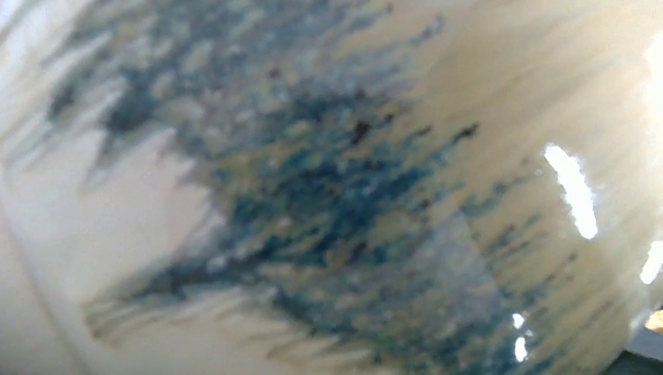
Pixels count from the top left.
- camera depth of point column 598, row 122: 2.1 in.
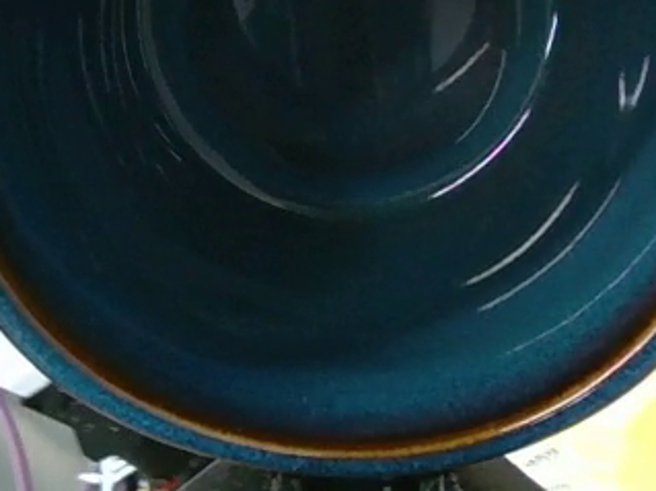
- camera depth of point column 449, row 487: 3.7 in.
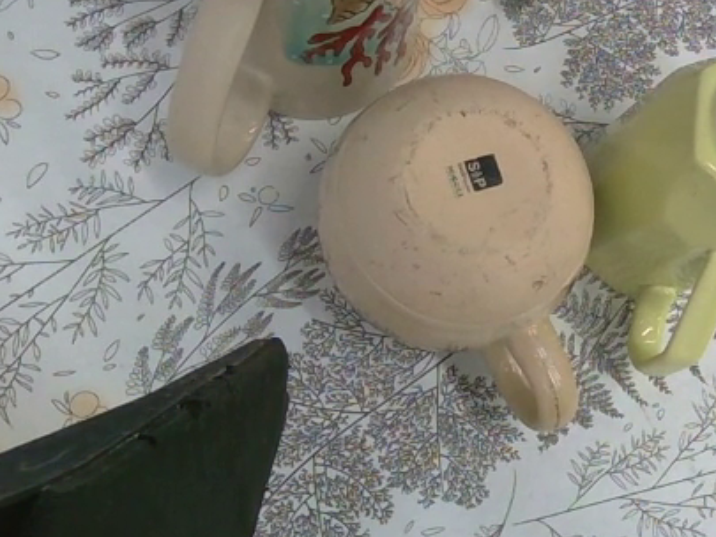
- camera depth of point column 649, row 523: 12.3 in.
